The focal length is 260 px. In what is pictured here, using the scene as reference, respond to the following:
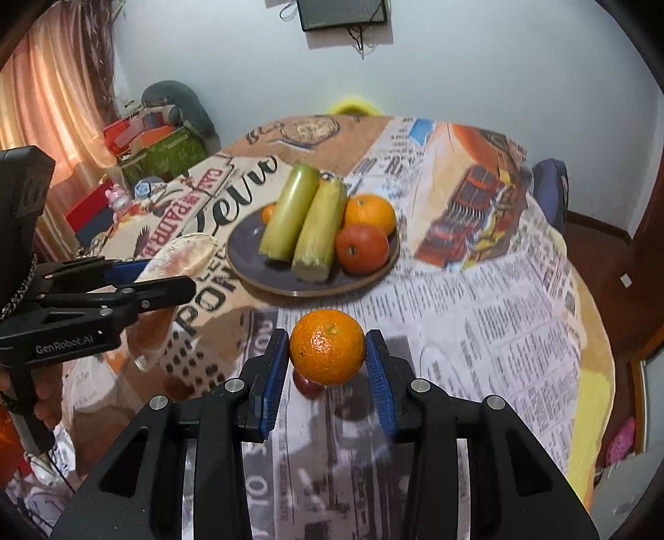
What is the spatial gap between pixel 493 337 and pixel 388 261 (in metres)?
0.123

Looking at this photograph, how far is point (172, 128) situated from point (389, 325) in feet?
5.443

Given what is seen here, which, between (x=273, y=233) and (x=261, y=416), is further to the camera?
(x=273, y=233)

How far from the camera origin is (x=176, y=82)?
102.2 cm

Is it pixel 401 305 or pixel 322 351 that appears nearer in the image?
pixel 322 351

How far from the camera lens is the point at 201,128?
1259 millimetres

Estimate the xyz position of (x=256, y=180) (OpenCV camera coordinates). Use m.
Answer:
(-0.117, -0.164, 0.411)

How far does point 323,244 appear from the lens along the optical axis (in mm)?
230

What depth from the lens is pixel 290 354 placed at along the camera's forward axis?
0.113 m

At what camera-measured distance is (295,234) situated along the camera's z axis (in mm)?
254

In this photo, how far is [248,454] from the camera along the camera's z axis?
14.5cm

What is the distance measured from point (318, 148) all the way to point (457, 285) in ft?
1.266

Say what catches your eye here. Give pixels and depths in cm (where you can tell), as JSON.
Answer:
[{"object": "dark red fruit", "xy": [307, 386]}, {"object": "wedge", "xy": [183, 256], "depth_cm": 15.5}]

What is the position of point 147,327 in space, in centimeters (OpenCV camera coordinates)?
(-11.1, 3.3, 13.1)

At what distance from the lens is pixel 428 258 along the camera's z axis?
9.93 inches

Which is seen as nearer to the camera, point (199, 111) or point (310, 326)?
point (310, 326)

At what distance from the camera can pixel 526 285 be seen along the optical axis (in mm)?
205

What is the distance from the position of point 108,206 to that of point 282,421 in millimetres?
1076
